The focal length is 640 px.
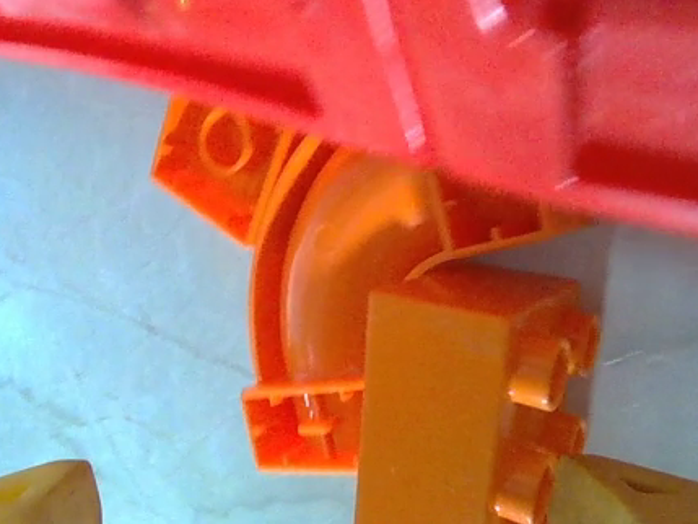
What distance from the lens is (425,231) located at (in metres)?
0.095

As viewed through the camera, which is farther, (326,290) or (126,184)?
(126,184)

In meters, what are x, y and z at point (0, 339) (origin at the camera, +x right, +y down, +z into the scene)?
(-0.116, 0.026, 0.206)

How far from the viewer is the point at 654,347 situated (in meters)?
0.097

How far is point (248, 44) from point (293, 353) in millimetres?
53

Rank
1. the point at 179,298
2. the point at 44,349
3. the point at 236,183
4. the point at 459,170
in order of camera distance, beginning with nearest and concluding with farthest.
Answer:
the point at 459,170 → the point at 236,183 → the point at 179,298 → the point at 44,349

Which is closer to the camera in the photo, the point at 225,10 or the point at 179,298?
the point at 225,10

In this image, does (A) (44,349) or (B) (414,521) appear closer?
(B) (414,521)

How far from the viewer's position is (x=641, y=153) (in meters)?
0.058

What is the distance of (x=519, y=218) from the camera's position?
90 millimetres

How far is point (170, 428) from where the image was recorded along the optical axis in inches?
6.39

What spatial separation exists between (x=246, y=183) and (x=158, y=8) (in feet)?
0.133

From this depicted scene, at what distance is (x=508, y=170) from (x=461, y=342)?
0.080 ft

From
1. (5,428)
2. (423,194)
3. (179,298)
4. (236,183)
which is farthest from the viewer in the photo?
(5,428)

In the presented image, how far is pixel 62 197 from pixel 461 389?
0.139m

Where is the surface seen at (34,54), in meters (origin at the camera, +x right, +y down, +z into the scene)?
(-0.061, -0.040, 0.119)

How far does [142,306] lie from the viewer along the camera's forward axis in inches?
6.39

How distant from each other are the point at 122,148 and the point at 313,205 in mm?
77

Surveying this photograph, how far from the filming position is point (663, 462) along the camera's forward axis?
9.8cm

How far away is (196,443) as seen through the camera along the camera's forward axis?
0.515 ft

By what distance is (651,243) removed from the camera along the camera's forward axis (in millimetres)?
95

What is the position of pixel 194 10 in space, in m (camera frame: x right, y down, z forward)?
(-0.021, -0.033, 0.083)

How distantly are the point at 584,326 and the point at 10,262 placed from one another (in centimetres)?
17.5
